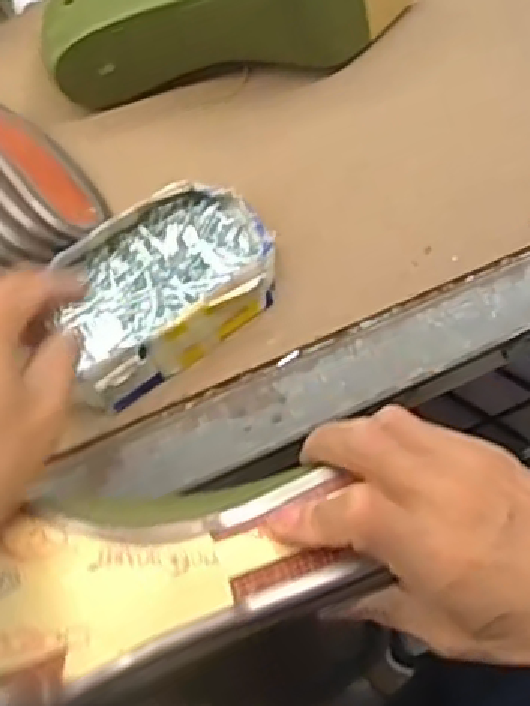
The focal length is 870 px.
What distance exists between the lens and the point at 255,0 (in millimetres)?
464

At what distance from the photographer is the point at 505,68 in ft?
1.660

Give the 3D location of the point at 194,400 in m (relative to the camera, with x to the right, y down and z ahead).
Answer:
(-0.035, 0.023, 0.444)

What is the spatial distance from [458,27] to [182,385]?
0.280 metres

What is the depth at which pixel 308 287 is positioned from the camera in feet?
1.506

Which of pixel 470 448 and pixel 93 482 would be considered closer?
pixel 470 448

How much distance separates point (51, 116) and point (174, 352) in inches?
7.07

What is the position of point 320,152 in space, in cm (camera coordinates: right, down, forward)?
(3.2, -11.4, 48.8)

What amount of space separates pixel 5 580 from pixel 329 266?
0.225 metres

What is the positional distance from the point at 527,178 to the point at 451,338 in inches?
4.37

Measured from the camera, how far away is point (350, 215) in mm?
473

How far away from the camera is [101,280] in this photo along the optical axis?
45.9 cm

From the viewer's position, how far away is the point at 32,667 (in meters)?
0.317

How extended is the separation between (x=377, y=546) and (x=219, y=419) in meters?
0.137

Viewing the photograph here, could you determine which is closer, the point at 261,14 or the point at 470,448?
the point at 470,448

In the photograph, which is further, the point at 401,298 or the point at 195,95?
the point at 195,95

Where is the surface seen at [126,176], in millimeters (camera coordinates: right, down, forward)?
(-78, -100, 495)

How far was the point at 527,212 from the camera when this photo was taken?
46.4cm

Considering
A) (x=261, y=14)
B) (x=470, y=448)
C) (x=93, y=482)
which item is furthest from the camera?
(x=261, y=14)

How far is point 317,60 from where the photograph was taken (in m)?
0.503

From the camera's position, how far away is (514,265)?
0.455 meters

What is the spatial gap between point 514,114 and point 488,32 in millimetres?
65

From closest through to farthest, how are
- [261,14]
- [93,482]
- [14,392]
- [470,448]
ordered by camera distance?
[14,392] < [470,448] < [93,482] < [261,14]
